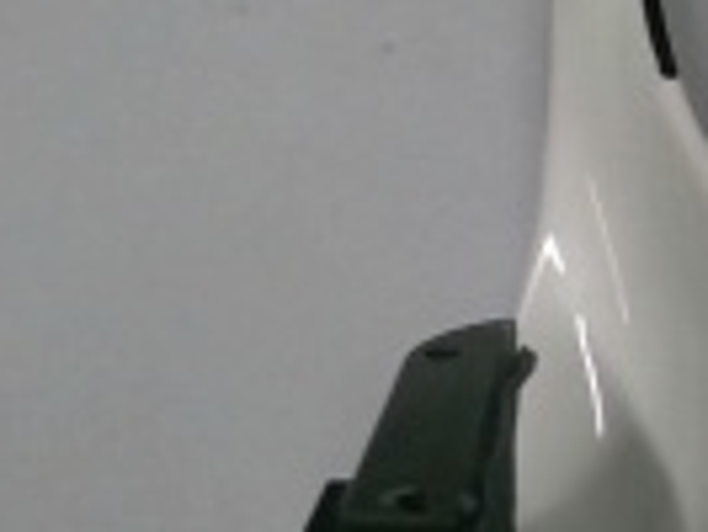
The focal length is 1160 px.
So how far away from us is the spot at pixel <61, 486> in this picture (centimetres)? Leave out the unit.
12.9

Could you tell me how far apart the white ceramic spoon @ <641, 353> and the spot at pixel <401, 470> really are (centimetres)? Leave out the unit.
3.1

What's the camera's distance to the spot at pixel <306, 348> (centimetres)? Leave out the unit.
12.8

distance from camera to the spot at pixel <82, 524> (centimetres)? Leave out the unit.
12.7

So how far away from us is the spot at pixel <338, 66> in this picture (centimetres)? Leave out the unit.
14.6

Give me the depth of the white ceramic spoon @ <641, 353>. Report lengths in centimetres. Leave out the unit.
9.5

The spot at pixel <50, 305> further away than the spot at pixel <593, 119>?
Yep

